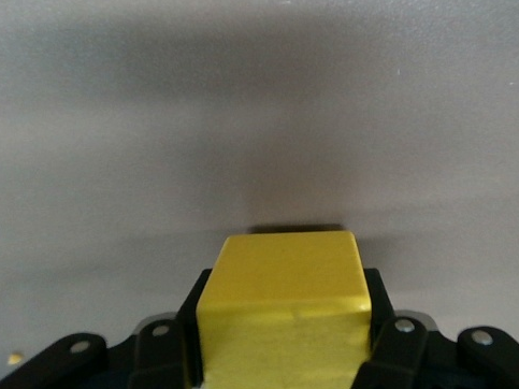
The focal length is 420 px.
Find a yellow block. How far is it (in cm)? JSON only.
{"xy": [284, 310], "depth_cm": 11.8}
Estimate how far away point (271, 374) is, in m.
0.122
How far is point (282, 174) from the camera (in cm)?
16.0
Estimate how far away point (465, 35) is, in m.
0.144
